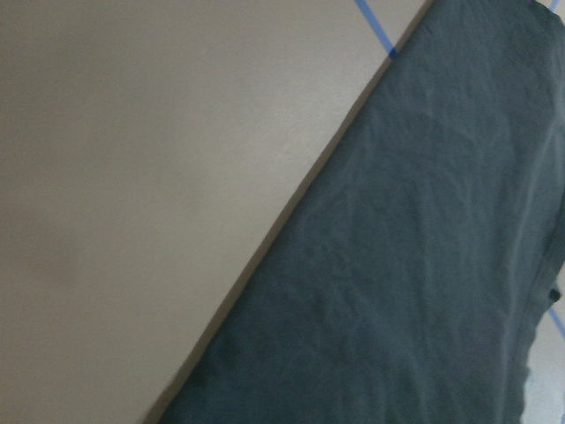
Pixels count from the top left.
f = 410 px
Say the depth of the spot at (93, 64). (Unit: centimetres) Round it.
21 cm
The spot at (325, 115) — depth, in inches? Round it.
12 in
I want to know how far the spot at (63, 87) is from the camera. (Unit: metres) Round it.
0.20 m
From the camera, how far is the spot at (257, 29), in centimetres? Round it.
26 cm
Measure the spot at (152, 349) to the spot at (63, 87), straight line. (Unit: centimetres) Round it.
14 cm
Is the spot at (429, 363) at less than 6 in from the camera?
No
